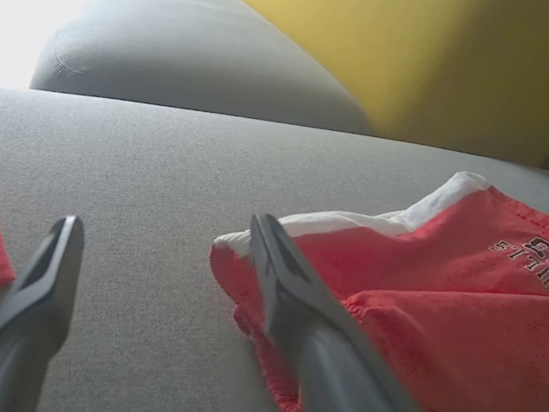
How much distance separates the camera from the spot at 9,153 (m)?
Roughly 0.276 m
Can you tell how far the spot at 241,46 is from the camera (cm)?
Roughly 76.7 cm
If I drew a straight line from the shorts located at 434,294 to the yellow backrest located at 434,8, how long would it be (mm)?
Roughly 655 mm
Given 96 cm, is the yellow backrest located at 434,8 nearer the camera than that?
Yes
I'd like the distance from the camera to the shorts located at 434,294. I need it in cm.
Roughly 22.9 cm
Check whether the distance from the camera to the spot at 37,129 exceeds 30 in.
No
